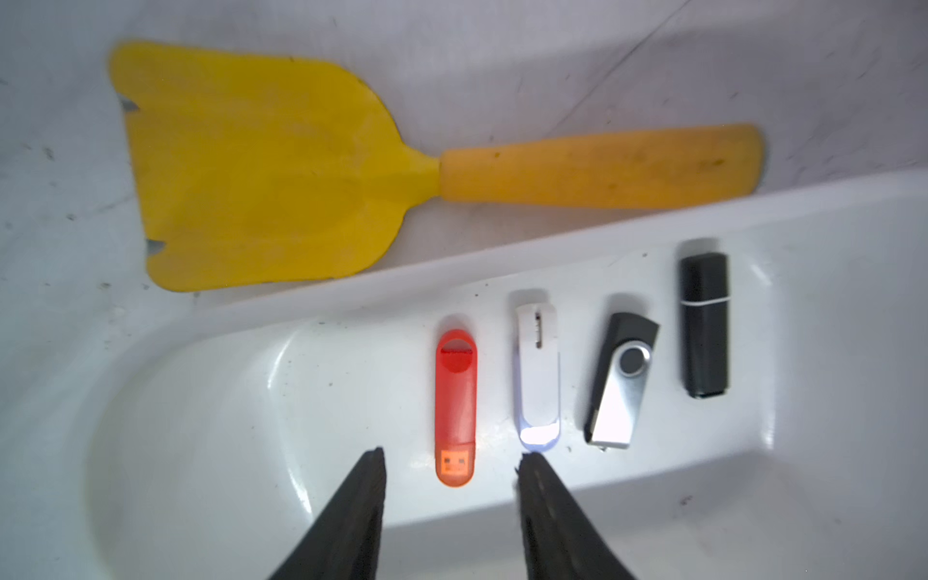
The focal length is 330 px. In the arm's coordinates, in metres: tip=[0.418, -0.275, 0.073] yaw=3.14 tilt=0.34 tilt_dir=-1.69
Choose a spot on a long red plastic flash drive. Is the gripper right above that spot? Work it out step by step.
Long red plastic flash drive: at (456, 355)
Where the gripper would land: (453, 403)
Gap right in the picture: about 0.001 m
Gap up in the picture: about 0.019 m
Picture right, in the arm's axes = (cos(yaw), sin(yaw)) = (cos(3.14), sin(3.14)) = (-1.000, 0.002)
Picture up, in the arm's axes = (-sin(yaw), cos(yaw)) = (-0.002, -1.000)
Move = gap right * picture right + gap up * picture up = 0.001 * (-1.000, 0.002) + 0.019 * (-0.002, -1.000) = (-0.001, -0.019) m
Target = tip + move = (0.418, -0.275) + (-0.001, -0.019) = (0.417, -0.294) m
Distance to move = sqrt((-0.001)^2 + (-0.019)^2) = 0.019 m
Lined up (within 0.02 m)? 0.019 < 0.02, so yes
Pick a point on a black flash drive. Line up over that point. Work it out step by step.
Black flash drive: at (703, 270)
Where the gripper would land: (453, 403)
Gap right in the picture: about 0.099 m
Gap up in the picture: about 0.051 m
Picture right, in the arm's axes = (cos(yaw), sin(yaw)) = (cos(3.14), sin(3.14)) = (-1.000, 0.002)
Picture up, in the arm's axes = (-sin(yaw), cos(yaw)) = (-0.002, -1.000)
Move = gap right * picture right + gap up * picture up = 0.099 * (-1.000, 0.002) + 0.051 * (-0.002, -1.000) = (-0.099, -0.051) m
Target = tip + move = (0.418, -0.275) + (-0.099, -0.051) = (0.319, -0.326) m
Distance to move = sqrt((-0.099)^2 + (-0.051)^2) = 0.111 m
Lined up already (within 0.02 m)? 0.111 >= 0.02, so no
